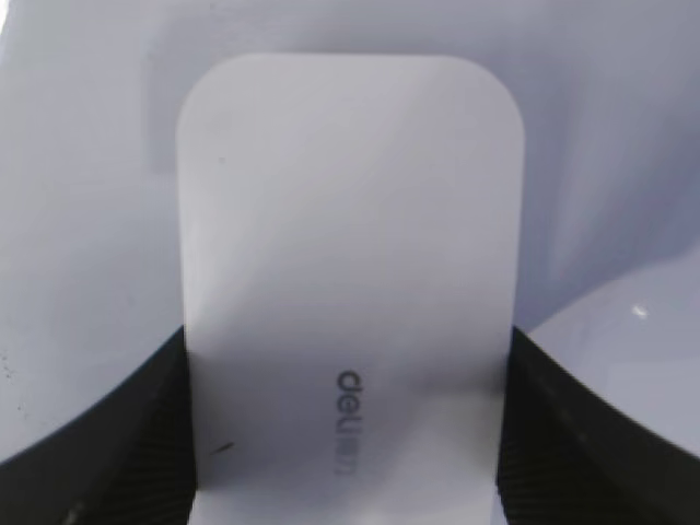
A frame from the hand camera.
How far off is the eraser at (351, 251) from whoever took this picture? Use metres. 0.097
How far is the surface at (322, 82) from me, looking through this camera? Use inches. 3.7
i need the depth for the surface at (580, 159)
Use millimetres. 116
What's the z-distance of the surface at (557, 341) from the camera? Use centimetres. 13.0
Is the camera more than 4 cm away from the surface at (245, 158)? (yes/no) yes
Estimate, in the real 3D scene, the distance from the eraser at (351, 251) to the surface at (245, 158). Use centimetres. 2.5
